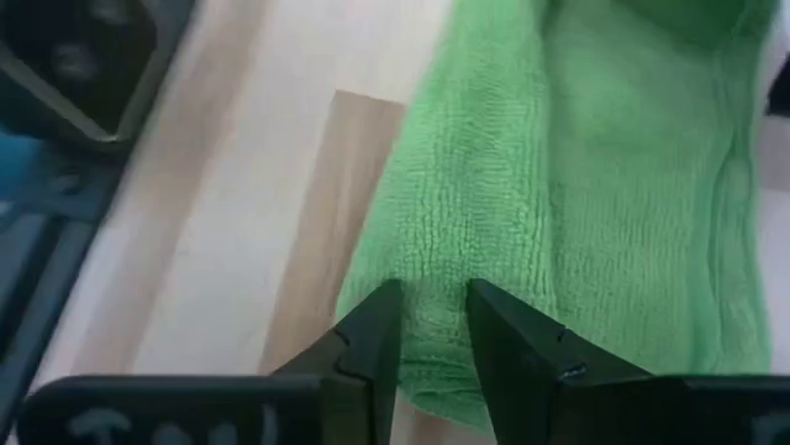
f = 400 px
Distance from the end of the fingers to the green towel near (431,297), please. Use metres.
Roughly 0.003 m.
